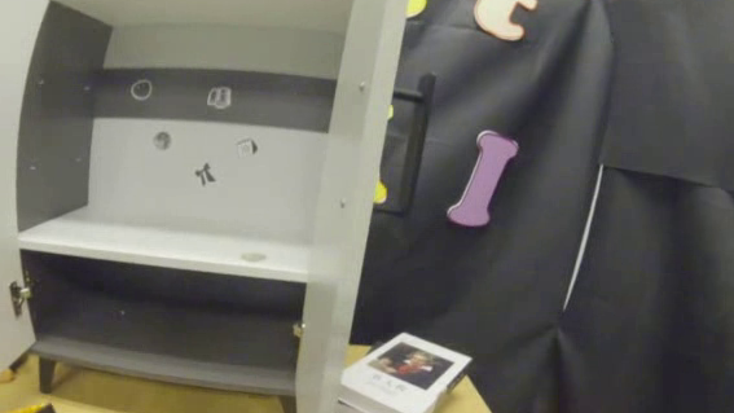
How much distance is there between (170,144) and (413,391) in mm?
713

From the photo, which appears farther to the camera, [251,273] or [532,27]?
[532,27]

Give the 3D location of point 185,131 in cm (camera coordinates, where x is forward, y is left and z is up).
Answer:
(74.0, 34.6, 17.6)

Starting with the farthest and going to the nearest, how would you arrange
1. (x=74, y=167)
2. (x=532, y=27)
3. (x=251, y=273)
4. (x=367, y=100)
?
(x=532, y=27)
(x=74, y=167)
(x=251, y=273)
(x=367, y=100)

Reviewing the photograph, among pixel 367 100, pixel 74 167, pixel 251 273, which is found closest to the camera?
pixel 367 100

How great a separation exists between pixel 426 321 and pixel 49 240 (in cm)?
101.5

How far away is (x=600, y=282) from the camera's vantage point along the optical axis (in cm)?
104.8

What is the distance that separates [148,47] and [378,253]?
0.81 meters

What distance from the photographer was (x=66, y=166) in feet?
2.08

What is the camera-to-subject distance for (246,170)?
2.521ft

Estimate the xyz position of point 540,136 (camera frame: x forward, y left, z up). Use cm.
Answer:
(111.4, -49.7, 24.3)

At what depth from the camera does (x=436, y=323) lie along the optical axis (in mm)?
1186

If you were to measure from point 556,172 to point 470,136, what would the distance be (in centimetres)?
28.6

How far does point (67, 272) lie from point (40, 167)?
0.27 meters

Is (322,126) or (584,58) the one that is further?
(584,58)

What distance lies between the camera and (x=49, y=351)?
0.54 meters

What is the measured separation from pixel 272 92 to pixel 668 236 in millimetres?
984

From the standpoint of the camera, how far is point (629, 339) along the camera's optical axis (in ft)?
2.94

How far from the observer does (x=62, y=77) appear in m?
0.55

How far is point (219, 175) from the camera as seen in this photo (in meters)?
0.76

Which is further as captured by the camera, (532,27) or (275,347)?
(532,27)

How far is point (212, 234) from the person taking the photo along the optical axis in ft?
2.23

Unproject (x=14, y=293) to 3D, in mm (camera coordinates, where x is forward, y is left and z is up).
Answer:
(473, 567, -128)
